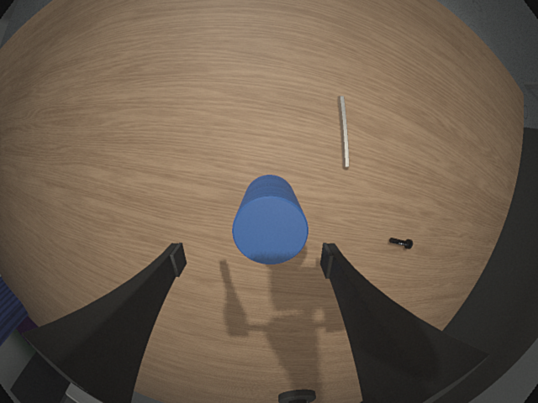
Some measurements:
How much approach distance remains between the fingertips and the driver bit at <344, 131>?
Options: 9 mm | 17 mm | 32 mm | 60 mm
60 mm
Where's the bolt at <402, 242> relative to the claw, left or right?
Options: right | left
right
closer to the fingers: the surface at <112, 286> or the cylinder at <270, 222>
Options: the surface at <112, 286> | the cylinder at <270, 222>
the cylinder at <270, 222>
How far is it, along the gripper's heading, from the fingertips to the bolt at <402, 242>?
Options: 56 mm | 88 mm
56 mm
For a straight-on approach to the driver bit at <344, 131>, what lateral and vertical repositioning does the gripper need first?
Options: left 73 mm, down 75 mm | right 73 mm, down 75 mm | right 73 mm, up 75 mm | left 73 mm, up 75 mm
right 73 mm, up 75 mm
